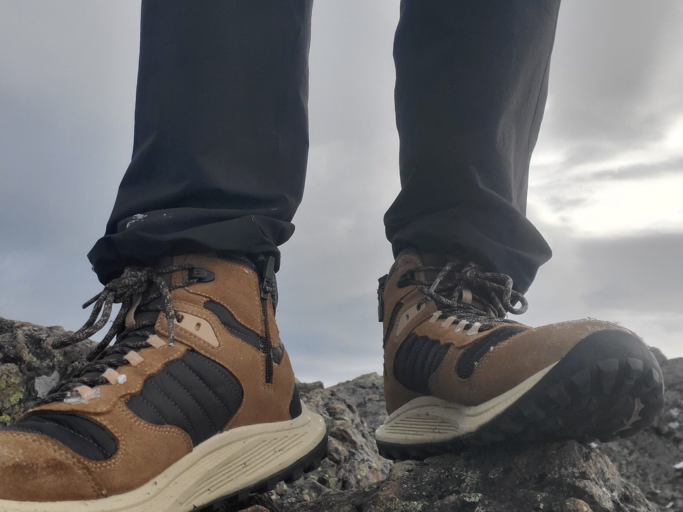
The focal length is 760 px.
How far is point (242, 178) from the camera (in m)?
0.670
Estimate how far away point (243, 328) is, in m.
0.657
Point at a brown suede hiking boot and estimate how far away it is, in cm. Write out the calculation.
Position in the image: (499, 367)
Edge pixels: (385, 342), (662, 402)
Span in the image = √((662 − 385)² + (402 − 342)²) = 283 px
Actual span ≈ 23.2 cm
Depth = focal length × actual span ÷ span in the image = 760 × 23.2 ÷ 283 = 62.3 cm
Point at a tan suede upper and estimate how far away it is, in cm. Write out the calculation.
Position in the image: (489, 366)
Edge pixels: (385, 333), (624, 329)
Span in the image = √((624 − 385)² + (333 − 329)²) = 239 px
Actual span ≈ 19.7 cm
Depth = focal length × actual span ÷ span in the image = 760 × 19.7 ÷ 239 = 62.6 cm
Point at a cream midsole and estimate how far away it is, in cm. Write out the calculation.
Position in the image: (446, 415)
Edge pixels: (376, 437), (556, 364)
Span in the image = √((556 − 376)² + (437 − 364)²) = 194 px
Actual span ≈ 17.0 cm
Depth = focal length × actual span ÷ span in the image = 760 × 17.0 ÷ 194 = 66.6 cm
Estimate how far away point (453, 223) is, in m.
0.710
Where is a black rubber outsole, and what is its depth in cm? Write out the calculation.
Position in the image: (571, 400)
Edge pixels: (388, 458), (660, 370)
Span in the image = √((660 − 388)² + (458 − 370)²) = 286 px
Actual span ≈ 21.2 cm
Depth = focal length × actual span ÷ span in the image = 760 × 21.2 ÷ 286 = 56.3 cm
